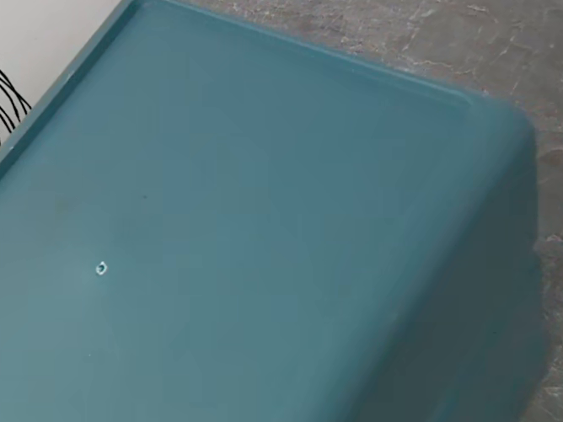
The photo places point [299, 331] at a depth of 5.8 in.
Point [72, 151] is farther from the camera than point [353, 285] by 2.9 in.
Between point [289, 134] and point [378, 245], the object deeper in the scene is point [289, 134].
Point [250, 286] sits 6.3 in from the camera.
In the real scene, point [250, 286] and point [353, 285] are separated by 1.2 in, point to point.
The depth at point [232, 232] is 6.7 in.
